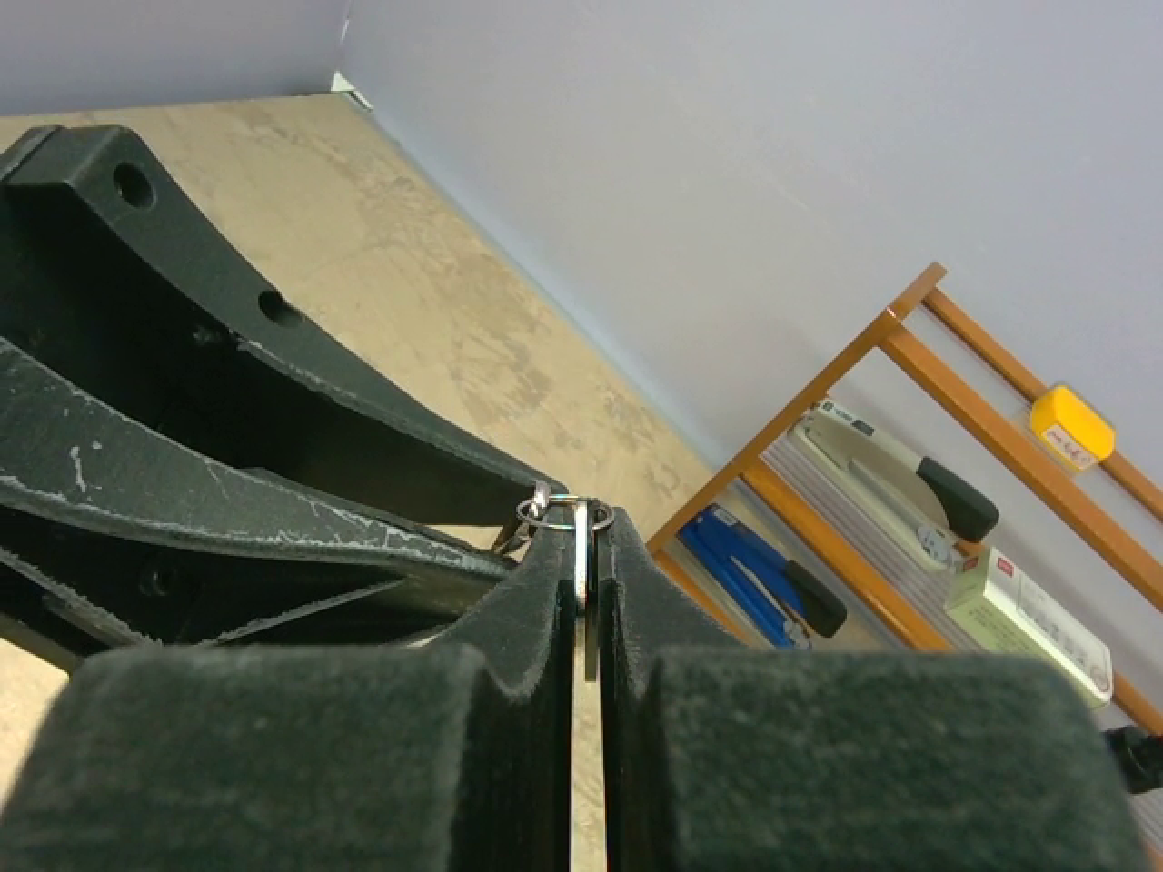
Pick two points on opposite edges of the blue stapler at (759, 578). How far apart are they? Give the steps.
True span ≈ 5.4 cm
Opposite edges: (738, 602), (780, 556)
Span in the image = √((780 − 738)² + (602 − 556)²) = 62 px
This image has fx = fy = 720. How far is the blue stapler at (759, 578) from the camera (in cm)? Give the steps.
Depth = focal length × true span ÷ span in the image = 720 × 5.4 ÷ 62 = 62.7 cm
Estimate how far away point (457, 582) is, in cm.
14.0
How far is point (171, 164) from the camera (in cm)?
62.9
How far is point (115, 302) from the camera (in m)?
0.130
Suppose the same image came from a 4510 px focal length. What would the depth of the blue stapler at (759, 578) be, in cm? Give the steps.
Depth = focal length × true span ÷ span in the image = 4510 × 5.4 ÷ 62 = 392.8 cm
